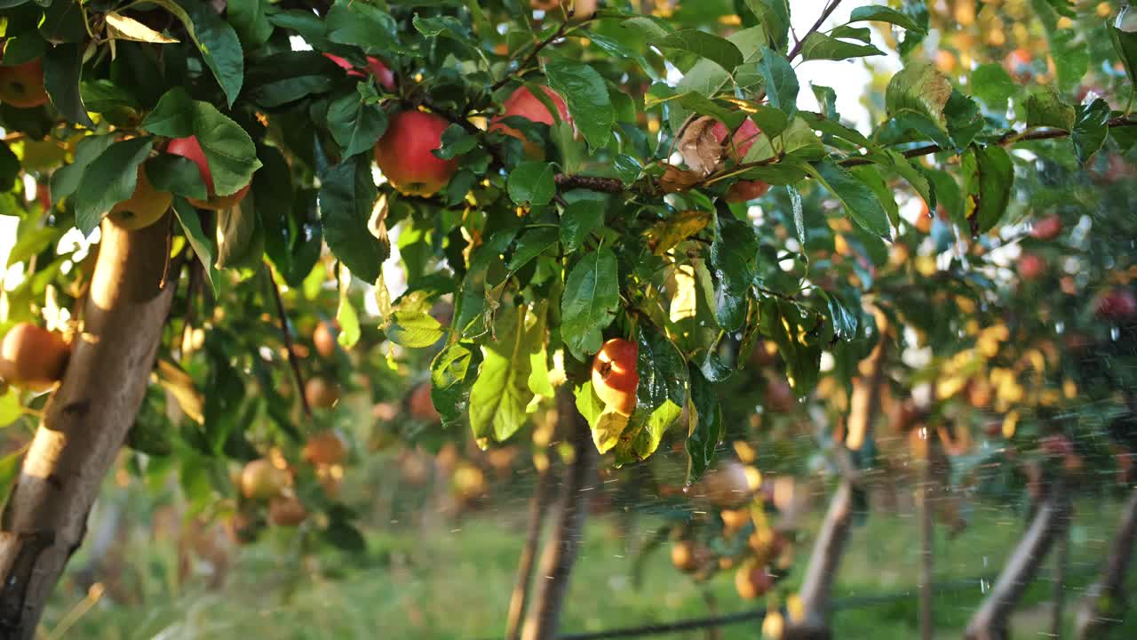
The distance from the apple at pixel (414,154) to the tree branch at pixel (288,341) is 0.41 metres.
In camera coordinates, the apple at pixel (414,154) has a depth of 1.01 metres.
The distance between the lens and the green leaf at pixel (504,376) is 1.02 metres.
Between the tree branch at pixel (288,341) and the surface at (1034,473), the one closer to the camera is the tree branch at pixel (288,341).
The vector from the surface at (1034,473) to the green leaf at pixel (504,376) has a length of 0.83 metres.
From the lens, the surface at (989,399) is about 1.75 metres away.
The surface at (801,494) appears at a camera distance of 1.91 metres.
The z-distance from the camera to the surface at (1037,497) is 1.56 metres.
